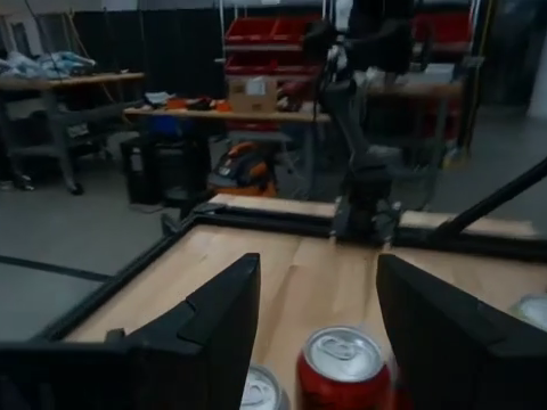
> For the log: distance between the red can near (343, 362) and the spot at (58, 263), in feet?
~8.3 feet.
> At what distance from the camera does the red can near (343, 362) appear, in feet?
~0.8 feet.
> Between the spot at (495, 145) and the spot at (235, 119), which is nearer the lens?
The spot at (235, 119).
